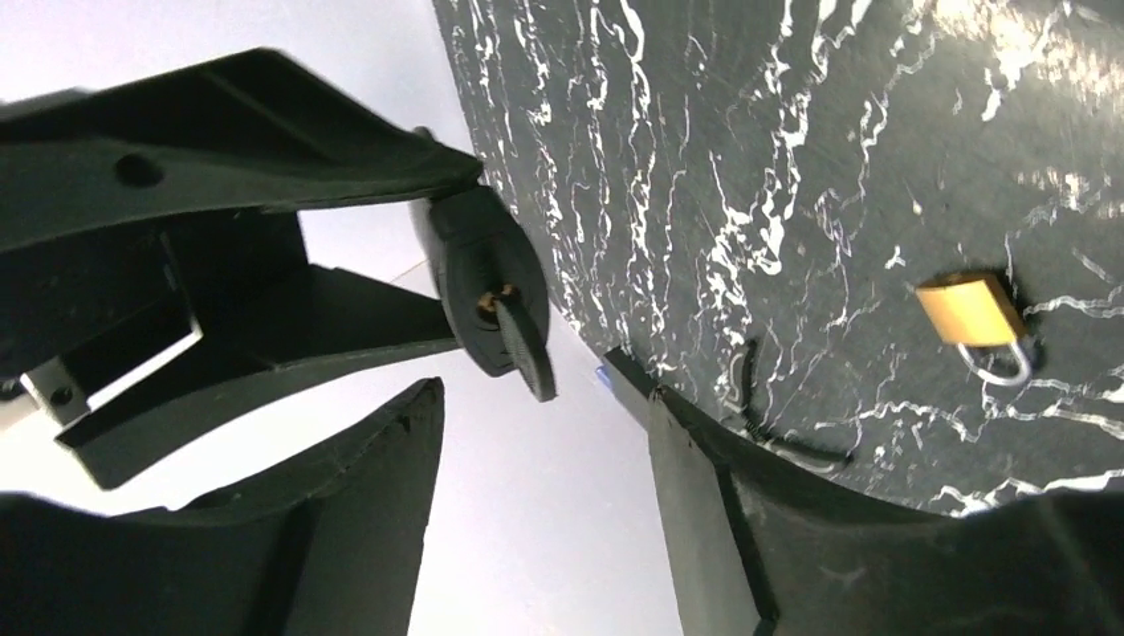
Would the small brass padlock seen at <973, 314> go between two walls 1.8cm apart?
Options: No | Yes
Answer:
No
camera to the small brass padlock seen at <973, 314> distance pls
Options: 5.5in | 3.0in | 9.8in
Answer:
9.8in
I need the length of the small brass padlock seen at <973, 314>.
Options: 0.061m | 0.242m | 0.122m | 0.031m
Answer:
0.061m
